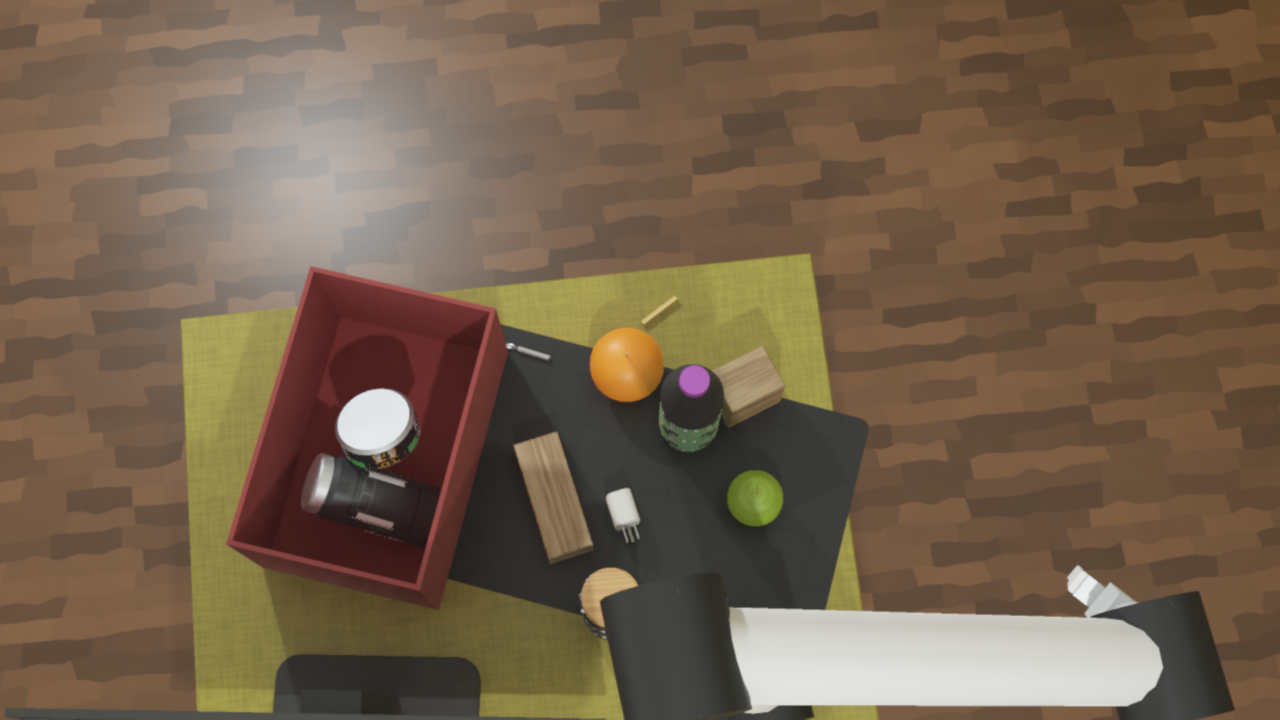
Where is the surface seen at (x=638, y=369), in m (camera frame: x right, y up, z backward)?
(-0.002, -0.010, -1.804)

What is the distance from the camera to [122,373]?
2640 mm

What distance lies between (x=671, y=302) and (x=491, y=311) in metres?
0.26

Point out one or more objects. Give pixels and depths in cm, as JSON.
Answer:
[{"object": "can", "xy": [377, 428], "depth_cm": 173.4}, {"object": "block", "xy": [749, 386], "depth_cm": 179.5}]

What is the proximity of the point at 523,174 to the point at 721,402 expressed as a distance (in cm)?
110.7

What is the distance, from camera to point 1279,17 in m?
2.81

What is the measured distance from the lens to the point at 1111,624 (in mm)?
1292

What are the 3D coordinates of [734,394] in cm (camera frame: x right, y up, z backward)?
(10.2, -3.7, -179.3)

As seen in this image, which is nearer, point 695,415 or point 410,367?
point 695,415

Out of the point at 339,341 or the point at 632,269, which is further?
the point at 632,269

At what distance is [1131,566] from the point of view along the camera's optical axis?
2566mm

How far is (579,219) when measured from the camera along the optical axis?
2.71 metres

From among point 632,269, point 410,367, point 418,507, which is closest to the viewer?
point 418,507

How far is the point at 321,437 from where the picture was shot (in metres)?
1.85

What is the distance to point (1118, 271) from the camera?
269.1 cm

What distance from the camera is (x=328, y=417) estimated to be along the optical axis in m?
1.86

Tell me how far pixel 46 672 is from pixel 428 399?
1.02 meters

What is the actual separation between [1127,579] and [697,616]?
63.39 inches
